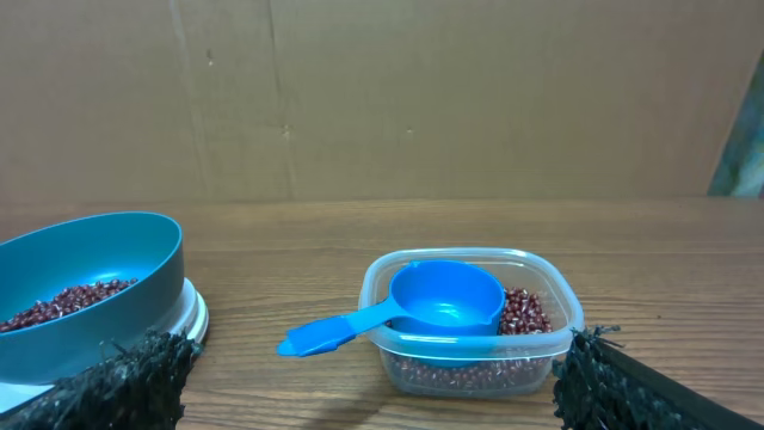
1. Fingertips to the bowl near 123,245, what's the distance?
37.8 cm.
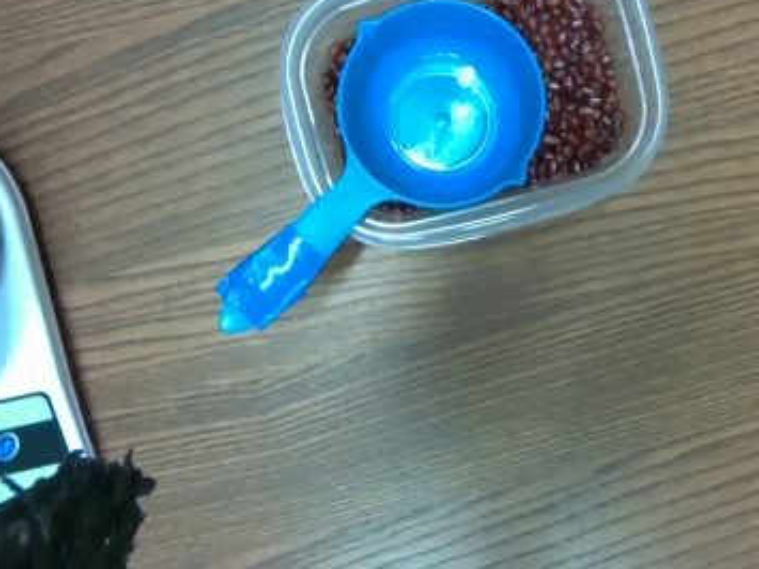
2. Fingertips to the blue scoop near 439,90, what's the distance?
24.8 cm.
